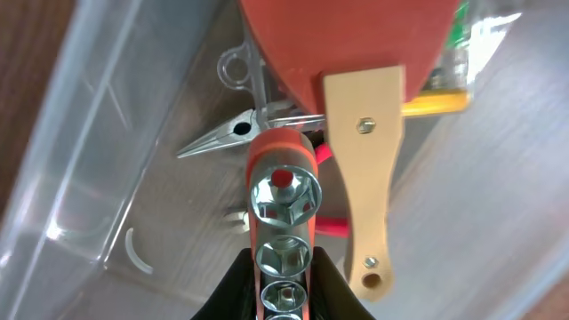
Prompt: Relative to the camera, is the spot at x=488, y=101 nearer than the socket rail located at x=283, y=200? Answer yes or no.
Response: no

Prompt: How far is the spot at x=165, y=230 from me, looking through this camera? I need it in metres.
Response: ~0.204 metres

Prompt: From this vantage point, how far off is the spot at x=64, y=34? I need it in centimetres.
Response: ~16.3 centimetres

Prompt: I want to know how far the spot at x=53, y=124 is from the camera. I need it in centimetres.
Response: ~17.6 centimetres

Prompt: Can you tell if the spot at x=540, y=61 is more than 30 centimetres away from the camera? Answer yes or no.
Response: no

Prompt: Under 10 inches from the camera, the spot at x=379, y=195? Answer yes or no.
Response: yes

